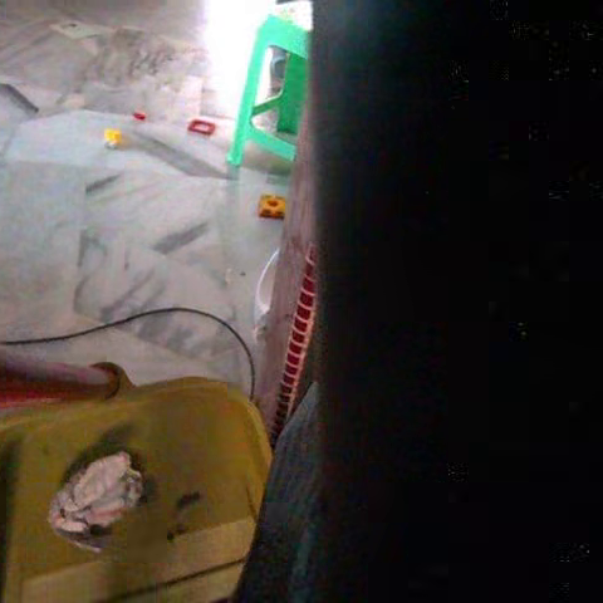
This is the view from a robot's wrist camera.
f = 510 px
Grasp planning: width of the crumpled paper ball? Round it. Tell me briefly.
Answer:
Roughly 7 centimeters.
